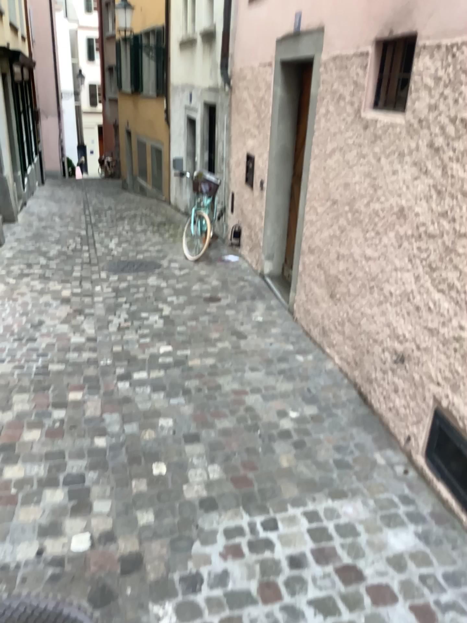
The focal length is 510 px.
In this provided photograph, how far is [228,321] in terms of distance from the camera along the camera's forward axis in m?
4.52

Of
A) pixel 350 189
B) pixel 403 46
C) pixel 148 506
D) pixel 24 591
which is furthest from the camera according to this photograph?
pixel 350 189

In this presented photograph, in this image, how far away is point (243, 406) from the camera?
10.1 feet

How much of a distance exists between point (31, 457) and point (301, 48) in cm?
371

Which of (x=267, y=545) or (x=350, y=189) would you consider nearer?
(x=267, y=545)

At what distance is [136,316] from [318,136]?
7.10 ft

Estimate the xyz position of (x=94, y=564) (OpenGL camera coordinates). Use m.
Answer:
(-0.52, -0.98, -1.92)

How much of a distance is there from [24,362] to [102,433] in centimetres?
116

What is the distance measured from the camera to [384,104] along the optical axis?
3.02 metres

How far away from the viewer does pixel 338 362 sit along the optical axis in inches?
134

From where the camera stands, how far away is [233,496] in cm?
231

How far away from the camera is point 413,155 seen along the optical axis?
96.3 inches

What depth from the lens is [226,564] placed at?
6.39 ft

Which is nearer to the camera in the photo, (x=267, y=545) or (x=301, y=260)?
(x=267, y=545)

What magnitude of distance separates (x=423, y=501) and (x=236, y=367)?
5.33 feet

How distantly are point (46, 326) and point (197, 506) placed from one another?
2.59m

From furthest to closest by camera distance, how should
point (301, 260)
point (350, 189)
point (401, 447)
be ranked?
point (301, 260)
point (350, 189)
point (401, 447)

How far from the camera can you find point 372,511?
2.24 metres

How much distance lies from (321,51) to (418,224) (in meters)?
1.97

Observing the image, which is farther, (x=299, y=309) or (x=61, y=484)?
(x=299, y=309)

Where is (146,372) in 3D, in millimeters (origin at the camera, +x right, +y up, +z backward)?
(-595, -465, -3518)

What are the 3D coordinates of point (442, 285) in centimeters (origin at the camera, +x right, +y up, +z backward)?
(95, 9, -232)

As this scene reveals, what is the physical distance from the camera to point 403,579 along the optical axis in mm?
1898
